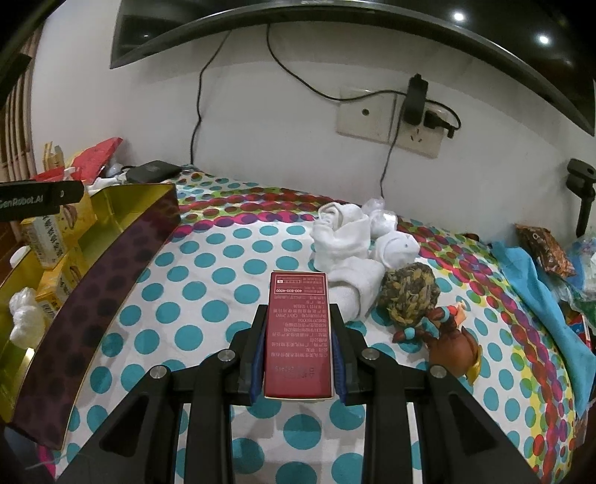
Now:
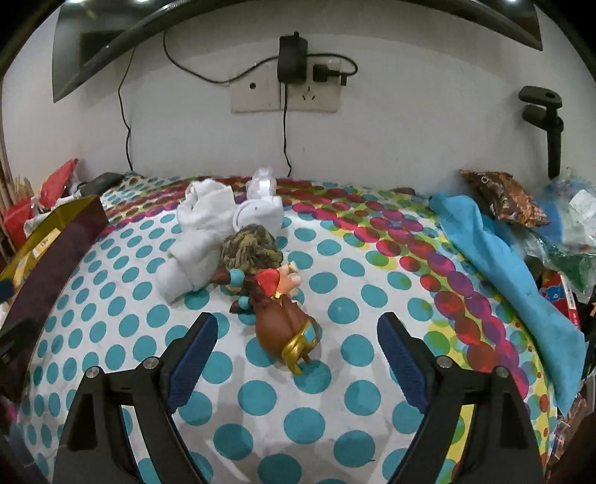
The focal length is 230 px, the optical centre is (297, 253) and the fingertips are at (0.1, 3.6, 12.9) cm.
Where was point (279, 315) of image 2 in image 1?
[467, 343]
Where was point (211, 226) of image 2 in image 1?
[358, 253]
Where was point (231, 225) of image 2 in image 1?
[375, 255]
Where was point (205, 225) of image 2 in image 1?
[353, 252]
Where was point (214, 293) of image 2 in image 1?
[369, 323]
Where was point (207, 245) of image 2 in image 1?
[379, 277]
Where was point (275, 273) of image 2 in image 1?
[454, 310]
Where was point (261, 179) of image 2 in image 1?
[384, 211]
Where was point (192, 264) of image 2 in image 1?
[367, 295]
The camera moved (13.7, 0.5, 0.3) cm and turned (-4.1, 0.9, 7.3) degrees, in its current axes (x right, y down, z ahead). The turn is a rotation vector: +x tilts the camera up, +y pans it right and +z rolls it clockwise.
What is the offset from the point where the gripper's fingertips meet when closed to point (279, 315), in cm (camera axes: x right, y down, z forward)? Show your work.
Same point in image 1: (467, 343)
Lens distortion: too large to triangulate
Depth ≈ 12.5 cm
Right of the camera = (x - centre x) · depth / focal length = (279 - 297) · 12.5 / 230 = -1.0 cm
Down from the camera = (y - centre y) · depth / focal length = (315 - 253) · 12.5 / 230 = 3.4 cm
Offset = (right, down, depth) - fingertips = (-1.0, 3.4, 12.5) - (0.1, 3.6, 12.9) = (-1.1, -0.2, -0.4) cm
Between the fingers? yes
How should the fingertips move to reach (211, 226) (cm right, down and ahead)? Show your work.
Same point in image 1: (358, 253)
Lens distortion: small
With the camera's turn undone = (358, 253) rotated by (4.1, -0.9, -7.3) degrees = (353, 229)
Disparity in x = 353 - 211 = 142 px
Pixels from centre = 353 - 297 = 56 px
Depth = (focal length · move right - pixels from centre · move ahead) / disparity = (230 · 13.7 - 56 · 0.3) / 142 = (3151 - 16.8) / 142 = 3134.2 / 142 = 22.1 cm
Right of the camera ≈ -8.6 cm
Down from the camera ≈ -2.7 cm
Offset = (right, down, depth) - fingertips = (-8.6, -2.7, 22.1) - (0.1, 3.6, 12.9) = (-8.7, -6.3, 9.2) cm
Between the fingers? no
